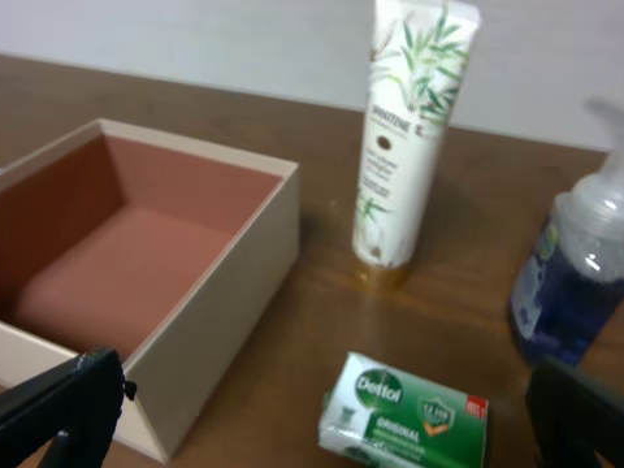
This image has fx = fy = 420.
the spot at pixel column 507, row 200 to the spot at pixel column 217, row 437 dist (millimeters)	360
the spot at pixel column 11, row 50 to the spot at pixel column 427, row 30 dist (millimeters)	841
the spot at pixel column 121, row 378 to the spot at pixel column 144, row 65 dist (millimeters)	695
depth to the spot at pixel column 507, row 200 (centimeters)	44.1
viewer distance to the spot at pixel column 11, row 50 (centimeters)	76.3
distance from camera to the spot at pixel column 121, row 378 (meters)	0.100
